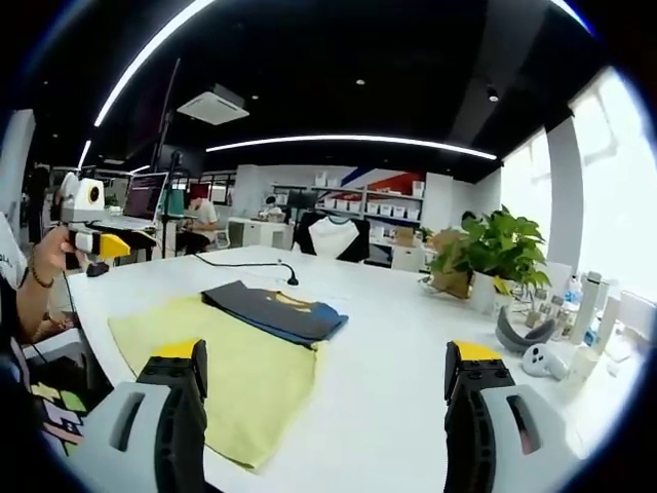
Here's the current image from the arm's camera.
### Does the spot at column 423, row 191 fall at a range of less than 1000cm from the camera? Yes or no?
yes

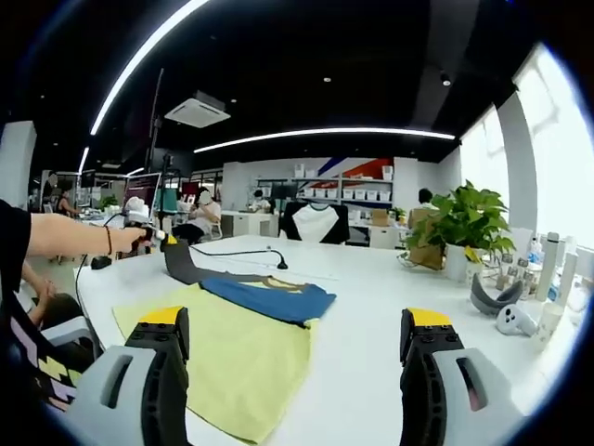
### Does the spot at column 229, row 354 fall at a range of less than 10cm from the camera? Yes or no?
no

